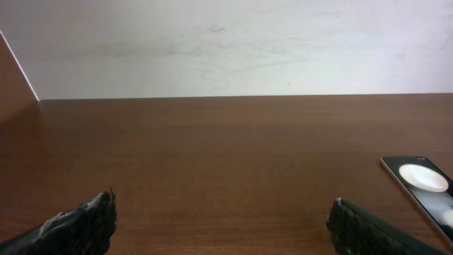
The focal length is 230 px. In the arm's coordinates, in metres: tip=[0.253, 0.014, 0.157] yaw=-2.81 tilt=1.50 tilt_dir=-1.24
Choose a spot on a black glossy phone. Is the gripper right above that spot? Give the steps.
Black glossy phone: pixel (427, 184)
Where the gripper would land: below the picture
Error right in the picture ≈ 0.276 m
Error up in the picture ≈ 0.172 m
Picture right, in the arm's axes = (cos(yaw), sin(yaw)) = (cos(-2.81), sin(-2.81)) = (-0.946, -0.326)
Picture up, in the arm's axes = (-sin(yaw), cos(yaw)) = (0.326, -0.946)
Move = error right × picture right + error up × picture up = 0.276 × (-0.946, -0.326) + 0.172 × (0.326, -0.946) = (-0.205, -0.253) m
New position = tip + move = (0.253, 0.014) + (-0.205, -0.253) = (0.048, -0.239) m
Distance to move = √((-0.205)² + (-0.253)²) = 0.326 m
Lined up (within 0.02 m)? 0.326 ≥ 0.02, so no
